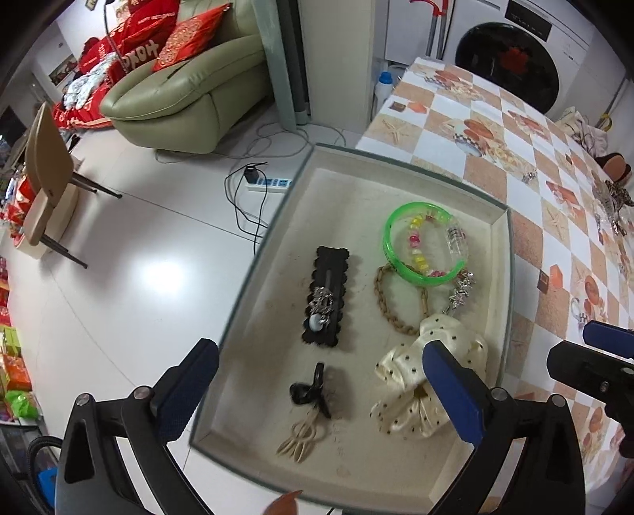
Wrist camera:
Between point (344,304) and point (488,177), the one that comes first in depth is point (344,304).
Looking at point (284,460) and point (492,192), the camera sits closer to point (284,460).
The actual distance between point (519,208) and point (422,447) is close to 11 inches.
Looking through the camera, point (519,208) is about 9 inches away.
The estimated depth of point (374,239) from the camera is 8 inches.
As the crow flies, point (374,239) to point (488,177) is 8 inches.
